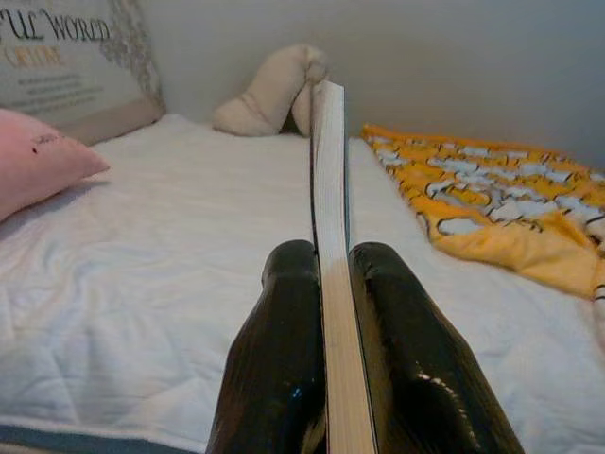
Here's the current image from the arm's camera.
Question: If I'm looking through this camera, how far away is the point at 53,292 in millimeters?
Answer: 406

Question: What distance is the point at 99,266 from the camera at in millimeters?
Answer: 460

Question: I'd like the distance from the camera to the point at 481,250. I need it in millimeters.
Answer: 584

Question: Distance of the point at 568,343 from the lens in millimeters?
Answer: 436

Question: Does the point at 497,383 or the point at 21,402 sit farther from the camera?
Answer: point at 497,383

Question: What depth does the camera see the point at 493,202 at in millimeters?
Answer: 830

